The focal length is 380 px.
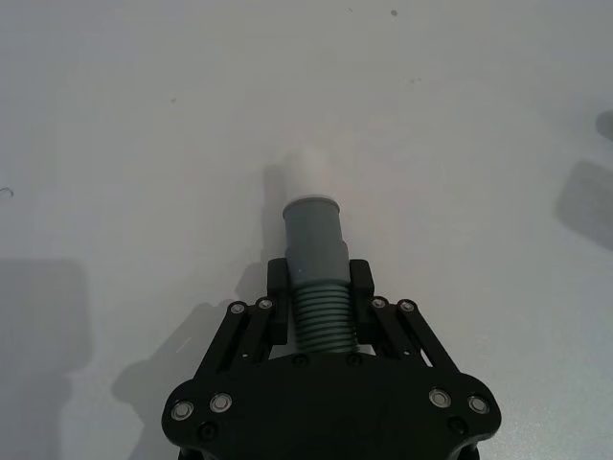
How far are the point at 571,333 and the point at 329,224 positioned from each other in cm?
12.9

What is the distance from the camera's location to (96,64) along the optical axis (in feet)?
0.627

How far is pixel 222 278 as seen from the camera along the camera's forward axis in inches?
6.46

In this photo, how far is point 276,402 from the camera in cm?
9.3

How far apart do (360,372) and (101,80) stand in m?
0.185

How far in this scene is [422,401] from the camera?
0.311 ft

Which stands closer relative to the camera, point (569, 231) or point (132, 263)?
point (132, 263)

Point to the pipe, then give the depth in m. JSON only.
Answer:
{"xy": [320, 320], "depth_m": 0.143}

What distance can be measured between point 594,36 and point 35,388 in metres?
0.403

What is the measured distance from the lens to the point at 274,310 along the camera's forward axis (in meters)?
0.140

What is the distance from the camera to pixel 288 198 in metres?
0.171

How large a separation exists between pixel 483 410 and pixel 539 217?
0.147 metres

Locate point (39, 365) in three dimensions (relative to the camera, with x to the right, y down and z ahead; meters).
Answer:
(-0.100, 0.050, 0.140)

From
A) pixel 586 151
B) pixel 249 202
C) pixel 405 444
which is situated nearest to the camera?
pixel 405 444

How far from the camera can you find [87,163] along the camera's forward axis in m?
0.172

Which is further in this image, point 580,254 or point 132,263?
point 580,254

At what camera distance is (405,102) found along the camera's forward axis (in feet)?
0.709

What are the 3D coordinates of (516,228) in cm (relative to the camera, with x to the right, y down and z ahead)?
(11.1, -0.2, 19.6)
